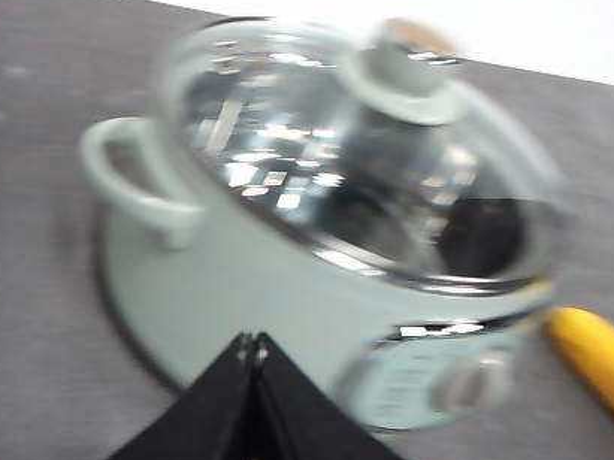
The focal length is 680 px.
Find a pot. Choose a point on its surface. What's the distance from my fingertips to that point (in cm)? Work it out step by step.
Where the fingertips would meet: pixel (251, 355), depth ≈ 13.3 cm
Pot: pixel (302, 135), depth ≈ 45.2 cm
Ahead = object depth - fingertip depth = 45.2 - 13.3 = 31.9 cm
Right of the fingertips ≈ 3.4 cm
Down from the fingertips ≈ -8.3 cm
Total distance = √(ahead² + right² + down²) = √(31.9² + 3.4² + (-8.3)²) = 33.1 cm
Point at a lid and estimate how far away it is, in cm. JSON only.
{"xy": [378, 202], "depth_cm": 47.3}
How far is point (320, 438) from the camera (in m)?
0.089
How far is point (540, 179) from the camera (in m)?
0.400
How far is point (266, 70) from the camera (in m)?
0.425
